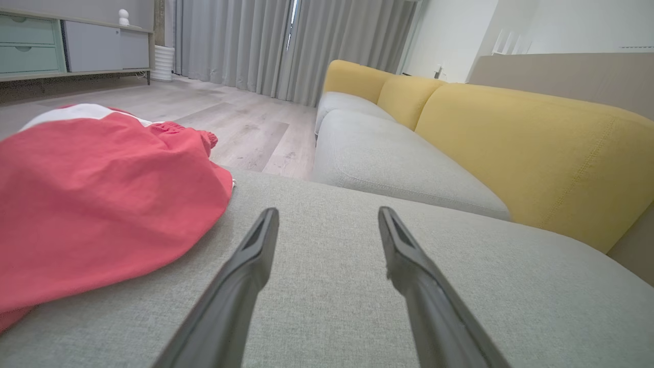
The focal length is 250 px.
**Question:** Tell which is farther away: the low cabinet at x=77, y=45 or the spot at x=223, y=183. Tell me briefly.
**Answer:** Farther: the low cabinet at x=77, y=45

**Question:** Looking at this photo, what's the depth of the spot at x=509, y=59? Tell me briefly.
**Answer:** Roughly 137.2 cm from the viewpoint.

**Question:** From the camera, how far is the spot at x=588, y=157? Answer in a sentence.
**Answer:** It's 60.0 cm away.

**Question:** does the spot at x=92, y=343 exceed 7 cm in distance from the camera
**Answer:** Yes.

